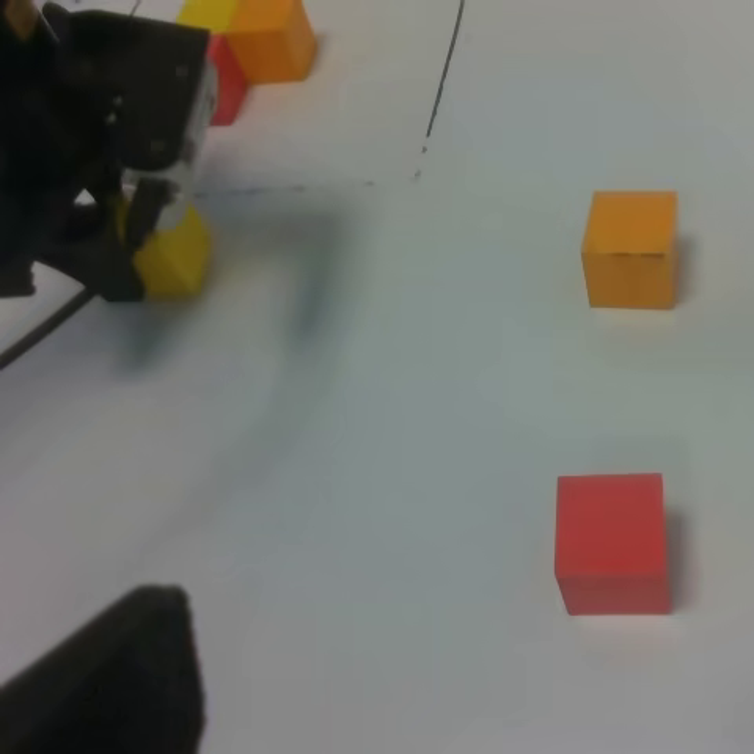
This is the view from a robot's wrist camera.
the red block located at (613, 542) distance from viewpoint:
34.9 centimetres
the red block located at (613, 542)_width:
4.1 centimetres
